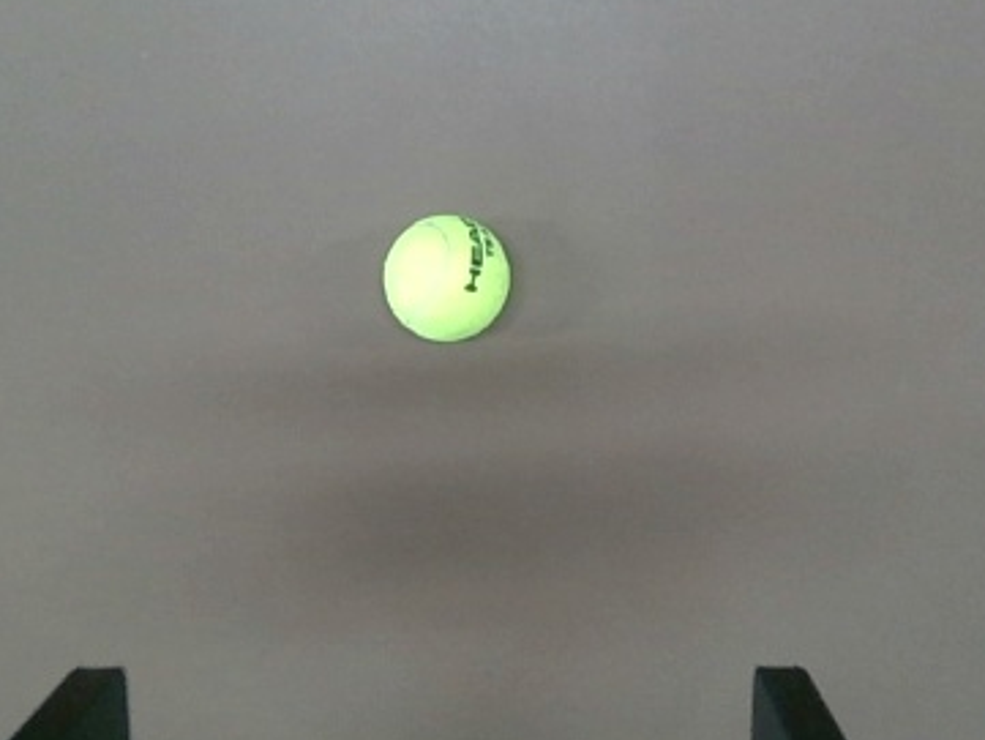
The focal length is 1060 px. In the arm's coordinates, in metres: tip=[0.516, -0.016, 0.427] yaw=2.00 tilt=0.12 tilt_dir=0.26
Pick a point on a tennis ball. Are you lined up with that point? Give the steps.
Tennis ball: pixel (443, 274)
Spot straight below the gripper: (506, 241)
Gap right in the image: about -0.031 m
Gap up in the image: about -0.008 m
Image right, in the arm's axes = (cos(yaw), sin(yaw)) = (cos(2.00), sin(2.00)) = (-0.416, 0.909)
Image up, in the arm's axes = (-sin(yaw), cos(yaw)) = (-0.909, -0.416)
Move = gap right * image right + gap up * image up = -0.031 * (-0.416, 0.909) + (-0.008) * (-0.909, -0.416) = (0.020, -0.025) m
Target = tip + move = (0.516, -0.016) + (0.020, -0.025) = (0.536, -0.041) m
Distance to move = sqrt(0.020^2 + (-0.025)^2) = 0.032 m
Lined up (within 0.02 m)? 0.032 >= 0.02, so no
